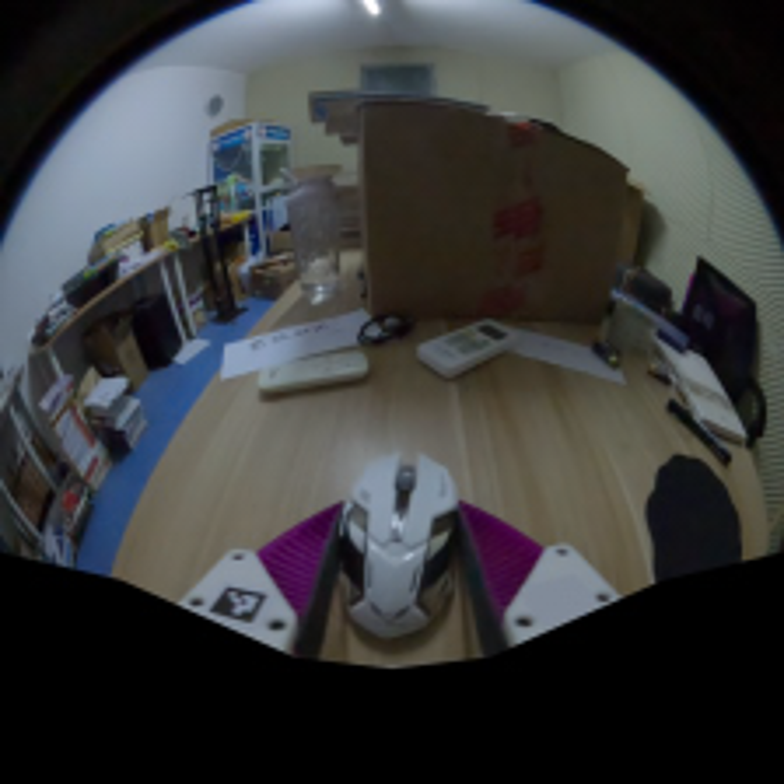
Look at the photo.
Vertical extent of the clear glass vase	20.2 cm
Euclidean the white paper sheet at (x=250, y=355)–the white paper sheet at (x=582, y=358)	44.7 cm
